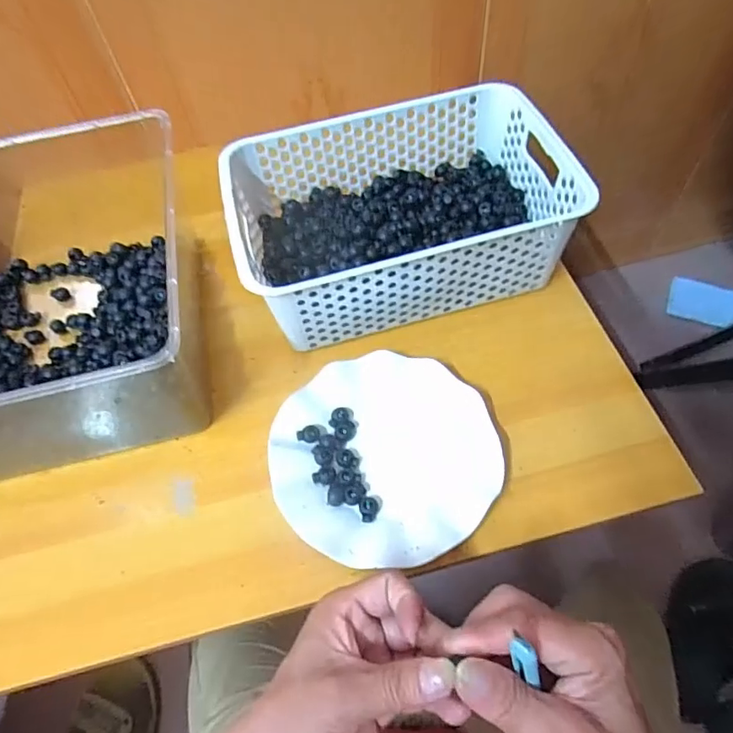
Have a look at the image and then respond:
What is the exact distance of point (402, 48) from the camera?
65.5 centimetres

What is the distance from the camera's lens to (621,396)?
460 millimetres

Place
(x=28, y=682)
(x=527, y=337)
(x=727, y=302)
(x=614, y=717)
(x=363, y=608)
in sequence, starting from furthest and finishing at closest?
1. (x=727, y=302)
2. (x=527, y=337)
3. (x=28, y=682)
4. (x=363, y=608)
5. (x=614, y=717)

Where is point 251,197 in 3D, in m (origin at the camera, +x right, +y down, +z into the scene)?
(-0.124, -0.182, 0.571)

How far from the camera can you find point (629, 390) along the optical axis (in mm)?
464

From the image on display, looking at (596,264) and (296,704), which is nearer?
(296,704)

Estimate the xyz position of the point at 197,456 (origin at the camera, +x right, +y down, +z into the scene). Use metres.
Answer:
(-0.150, 0.080, 0.471)

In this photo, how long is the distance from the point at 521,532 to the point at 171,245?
35.1 cm

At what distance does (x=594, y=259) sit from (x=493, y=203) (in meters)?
0.72

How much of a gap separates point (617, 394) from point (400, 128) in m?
0.34

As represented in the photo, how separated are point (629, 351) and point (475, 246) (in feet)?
2.80

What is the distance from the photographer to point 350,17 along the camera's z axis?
2.068 feet

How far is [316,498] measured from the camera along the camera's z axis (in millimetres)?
427

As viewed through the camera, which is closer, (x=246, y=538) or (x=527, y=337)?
(x=246, y=538)

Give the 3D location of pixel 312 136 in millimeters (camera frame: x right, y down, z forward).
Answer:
(-54, -232, 531)

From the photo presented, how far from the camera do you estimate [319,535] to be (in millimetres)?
408

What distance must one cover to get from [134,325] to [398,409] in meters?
0.27

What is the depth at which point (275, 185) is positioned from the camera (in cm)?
56.2

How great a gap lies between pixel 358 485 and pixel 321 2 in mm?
556

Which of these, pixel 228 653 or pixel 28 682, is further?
pixel 228 653

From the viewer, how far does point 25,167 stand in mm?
665

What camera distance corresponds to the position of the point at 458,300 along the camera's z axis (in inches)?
19.90

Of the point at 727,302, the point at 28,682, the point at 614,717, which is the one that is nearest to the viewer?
the point at 614,717
